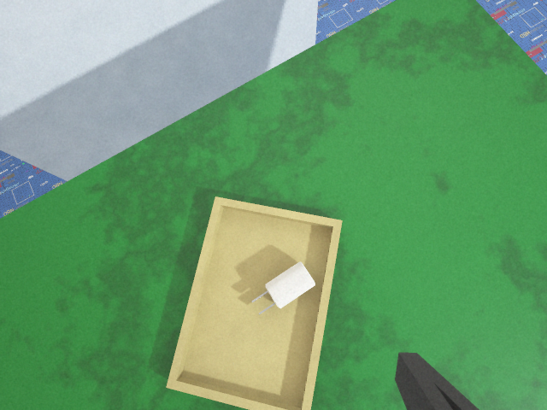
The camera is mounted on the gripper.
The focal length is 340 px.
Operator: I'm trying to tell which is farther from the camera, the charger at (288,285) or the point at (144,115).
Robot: The point at (144,115) is farther.
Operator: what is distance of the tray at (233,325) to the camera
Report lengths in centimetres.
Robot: It's 32.7 centimetres away.
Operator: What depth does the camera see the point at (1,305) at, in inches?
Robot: 13.9 inches.
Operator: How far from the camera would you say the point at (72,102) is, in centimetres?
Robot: I'd say 65.4 centimetres.
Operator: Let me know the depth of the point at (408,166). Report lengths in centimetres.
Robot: 35.5 centimetres from the camera.
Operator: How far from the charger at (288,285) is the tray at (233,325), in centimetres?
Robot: Somewhere around 7.0 centimetres.
